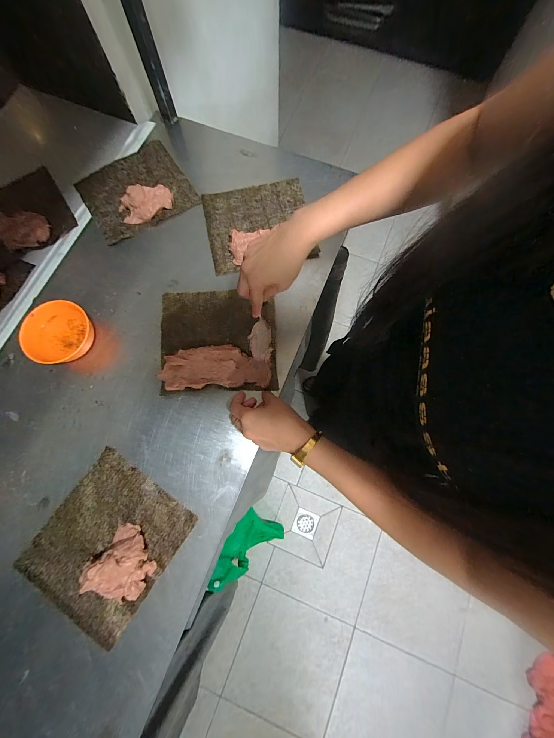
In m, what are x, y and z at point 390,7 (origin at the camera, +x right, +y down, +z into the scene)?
(0.621, -1.971, 1.469)

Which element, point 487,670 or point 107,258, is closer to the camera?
point 107,258

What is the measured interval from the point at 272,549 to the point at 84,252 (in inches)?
46.77

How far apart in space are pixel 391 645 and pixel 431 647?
15.7cm

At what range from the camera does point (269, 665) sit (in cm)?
101.6

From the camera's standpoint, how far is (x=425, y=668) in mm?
1045

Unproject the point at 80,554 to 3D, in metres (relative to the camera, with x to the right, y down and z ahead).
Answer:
(-0.285, 0.269, 0.391)

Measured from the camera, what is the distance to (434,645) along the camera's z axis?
105.3 centimetres

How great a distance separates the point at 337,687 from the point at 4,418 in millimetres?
1421

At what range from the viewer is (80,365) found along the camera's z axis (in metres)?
0.466

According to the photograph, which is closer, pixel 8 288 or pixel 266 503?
pixel 8 288

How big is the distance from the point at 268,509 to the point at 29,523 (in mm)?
902

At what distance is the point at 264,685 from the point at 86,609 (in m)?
1.074

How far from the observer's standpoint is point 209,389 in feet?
1.481

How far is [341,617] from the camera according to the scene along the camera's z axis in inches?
42.04

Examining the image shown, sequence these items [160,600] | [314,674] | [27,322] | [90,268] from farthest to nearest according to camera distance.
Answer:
[314,674]
[90,268]
[27,322]
[160,600]

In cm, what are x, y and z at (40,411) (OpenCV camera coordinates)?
(-39.3, 7.0, 44.8)

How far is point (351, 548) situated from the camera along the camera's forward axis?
111.2cm

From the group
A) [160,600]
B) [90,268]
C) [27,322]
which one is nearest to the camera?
[160,600]

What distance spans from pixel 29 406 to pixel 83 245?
1.020ft

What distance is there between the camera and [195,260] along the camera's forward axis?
1.683 ft

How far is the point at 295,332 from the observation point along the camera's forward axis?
488 mm

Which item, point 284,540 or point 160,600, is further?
point 284,540
